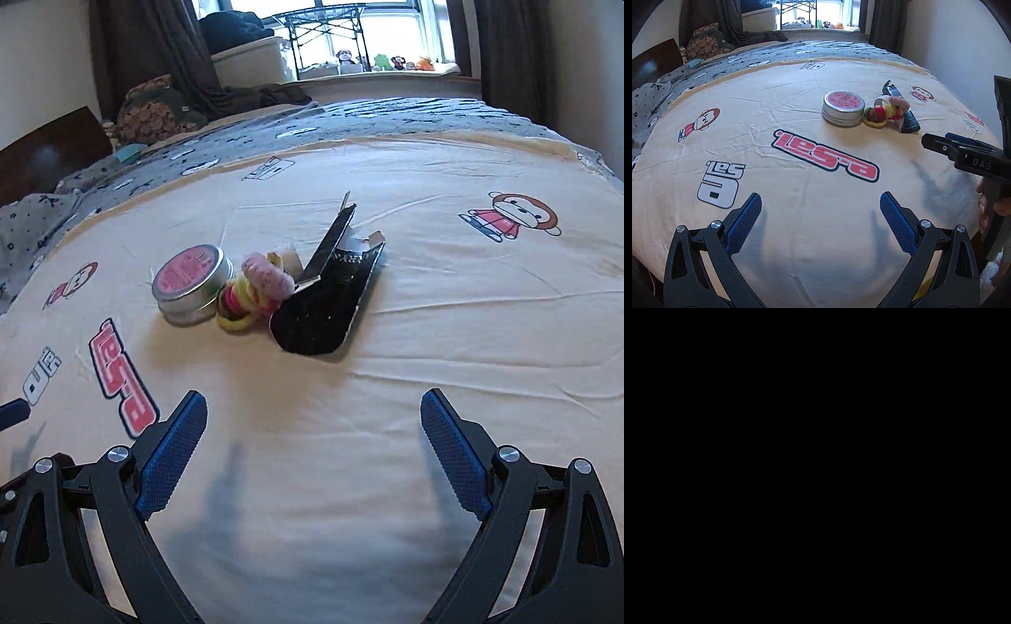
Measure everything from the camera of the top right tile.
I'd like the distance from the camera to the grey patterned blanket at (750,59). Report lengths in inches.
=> The grey patterned blanket at (750,59) appears at a camera distance of 21 inches.
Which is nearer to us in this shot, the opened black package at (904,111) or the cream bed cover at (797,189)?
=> Of the opened black package at (904,111) and the cream bed cover at (797,189), the camera is closer to the cream bed cover.
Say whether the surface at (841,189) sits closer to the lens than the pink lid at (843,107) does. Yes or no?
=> Yes
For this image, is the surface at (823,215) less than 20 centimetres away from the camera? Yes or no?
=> Yes
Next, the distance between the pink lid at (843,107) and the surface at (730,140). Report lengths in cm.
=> The distance of the pink lid at (843,107) from the surface at (730,140) is about 18 centimetres.
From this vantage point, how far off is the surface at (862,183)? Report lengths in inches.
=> From the viewpoint of this photo, the surface at (862,183) is 6 inches away.
